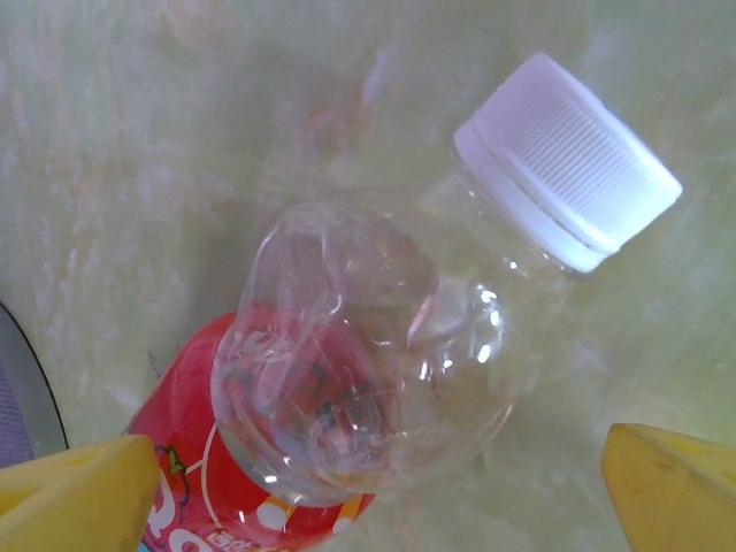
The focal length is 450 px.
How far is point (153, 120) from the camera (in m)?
0.173
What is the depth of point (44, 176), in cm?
23.5
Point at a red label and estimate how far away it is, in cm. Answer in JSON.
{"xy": [211, 508], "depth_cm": 10.4}
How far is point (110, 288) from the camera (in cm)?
21.6
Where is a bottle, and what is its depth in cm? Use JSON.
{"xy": [466, 299], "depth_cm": 11.4}
